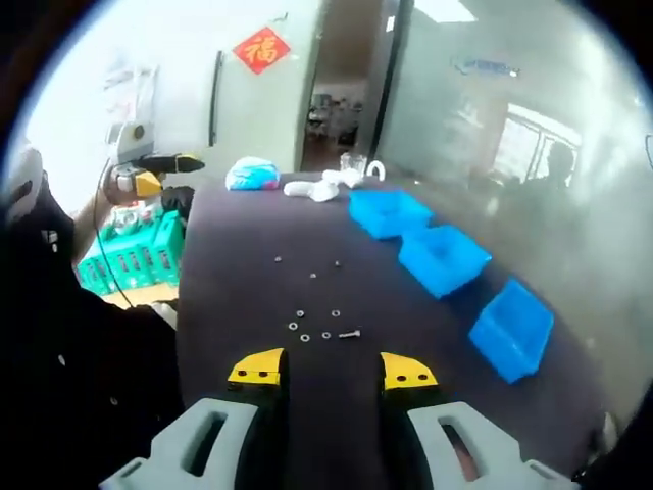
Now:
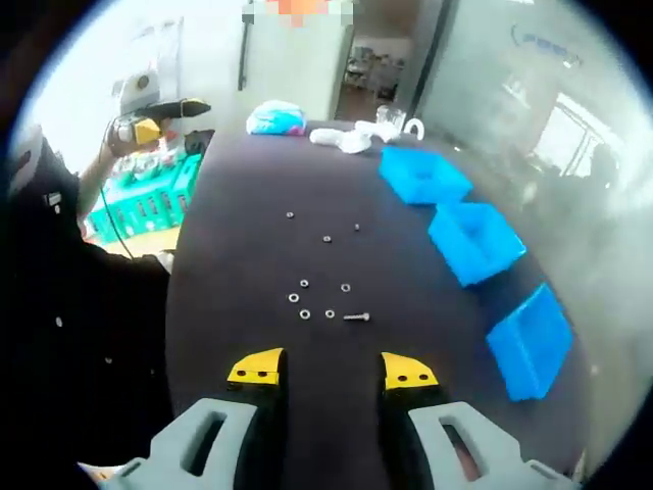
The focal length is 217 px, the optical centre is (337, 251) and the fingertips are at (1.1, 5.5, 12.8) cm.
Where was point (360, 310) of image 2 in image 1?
[351, 328]
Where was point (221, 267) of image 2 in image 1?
[224, 305]
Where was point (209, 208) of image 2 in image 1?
[204, 256]
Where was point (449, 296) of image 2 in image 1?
[427, 308]
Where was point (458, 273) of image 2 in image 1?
[431, 288]
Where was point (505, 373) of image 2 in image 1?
[493, 359]
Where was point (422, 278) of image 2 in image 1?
[401, 297]
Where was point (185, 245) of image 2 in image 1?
[187, 288]
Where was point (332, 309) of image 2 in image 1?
[327, 331]
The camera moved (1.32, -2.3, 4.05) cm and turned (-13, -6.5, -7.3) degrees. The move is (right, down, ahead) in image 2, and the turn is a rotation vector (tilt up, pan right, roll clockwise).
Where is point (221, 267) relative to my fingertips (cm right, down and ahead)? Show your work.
In image 1: (224, 305)
Lens distortion: too large to triangulate
Depth by eye ≈ 21.8 cm
Right of the camera ≈ -13.0 cm
Down from the camera ≈ 1.8 cm
Offset = (right, down, depth) − fingertips = (-13.0, 1.8, 21.8) − (1.1, 5.5, 12.8) = (-14.1, -3.7, 9.0) cm
Between the fingers? no
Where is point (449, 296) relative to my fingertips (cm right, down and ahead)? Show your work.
In image 1: (427, 308)
Lens distortion: large, but it mostly cancels out here
Without the rotation = (427, 308) rotated by (13, 6.5, 7.3) degrees = (448, 272)
Shift in y = 272 − 296 = -24 px
Pixels from centre = 272 − 251 = 21 px
Depth = (focal length × move down − pixels from centre × move ahead) ÷ shift = (217 × (-2.3) − 21 × 4.05) ÷ (-24) = (-499.1 − 85.05) ÷ (-24) = -584.15 ÷ (-24) = 24.3 cm
Right of the camera ≈ 14.0 cm
Down from the camera ≈ 5.6 cm
Offset = (right, down, depth) − fingertips = (14.0, 5.6, 24.3) − (1.1, 5.5, 12.8) = (12.9, 0.1, 11.5) cm
Between the fingers? no
